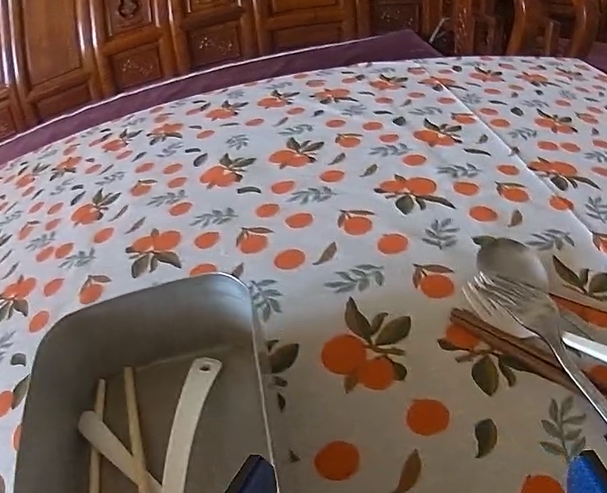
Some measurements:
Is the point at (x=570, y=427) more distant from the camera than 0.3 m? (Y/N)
N.

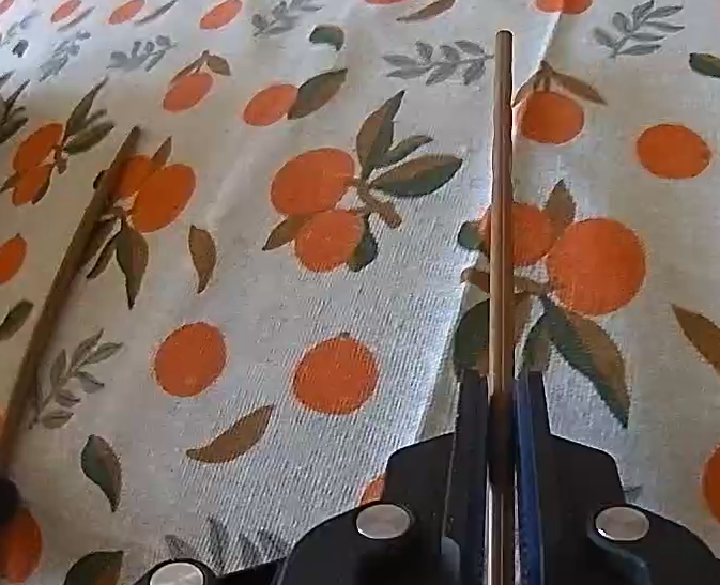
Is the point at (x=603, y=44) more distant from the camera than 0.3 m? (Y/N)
N.

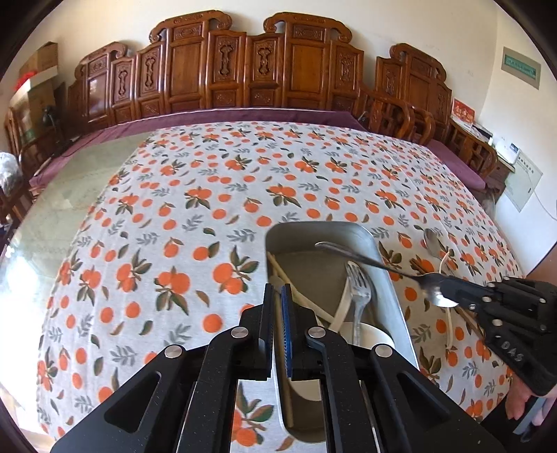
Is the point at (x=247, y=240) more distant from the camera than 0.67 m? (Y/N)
N.

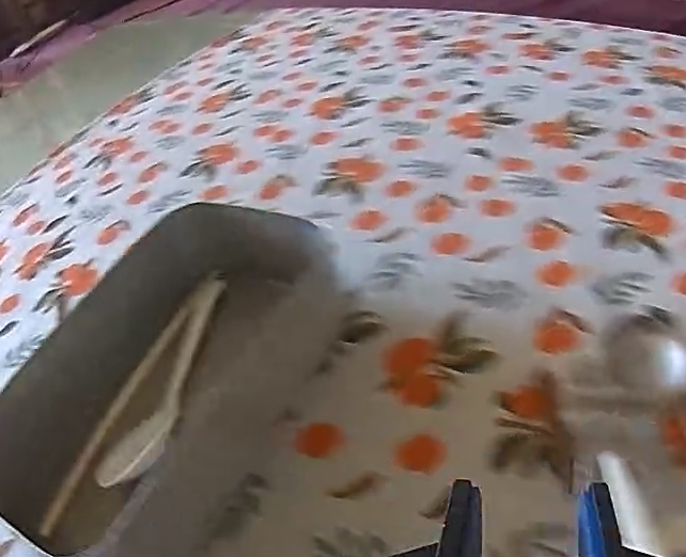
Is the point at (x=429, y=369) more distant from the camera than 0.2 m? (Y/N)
Y.

